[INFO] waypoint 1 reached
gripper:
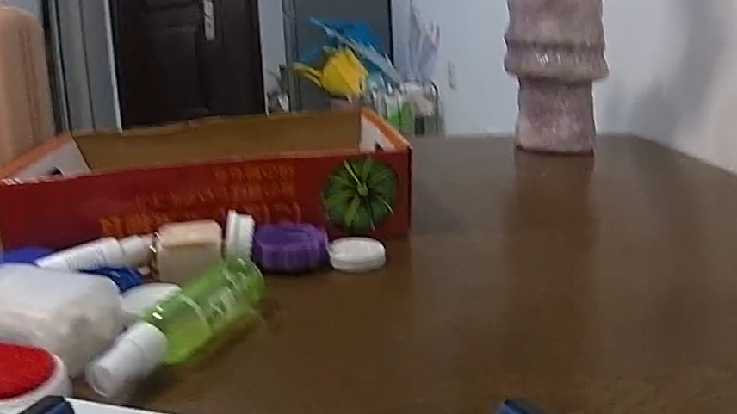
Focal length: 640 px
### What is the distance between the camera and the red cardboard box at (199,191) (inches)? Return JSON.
{"estimate_in": 17.4}

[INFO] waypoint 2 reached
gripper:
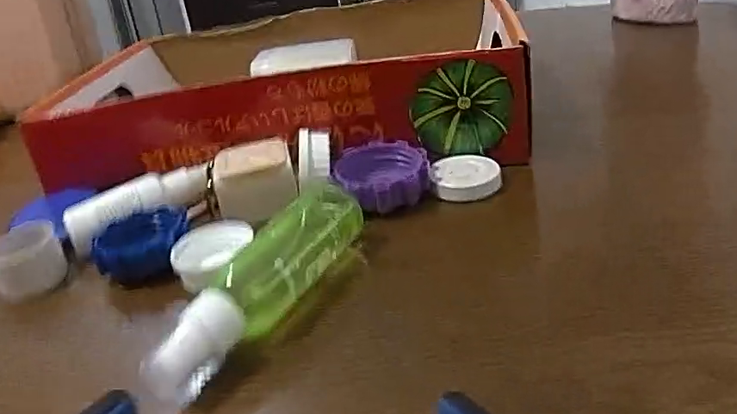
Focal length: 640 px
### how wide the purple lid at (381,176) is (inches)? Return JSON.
{"estimate_in": 1.9}

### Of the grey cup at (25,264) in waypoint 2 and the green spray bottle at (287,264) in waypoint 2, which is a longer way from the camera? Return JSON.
{"estimate": "grey cup"}

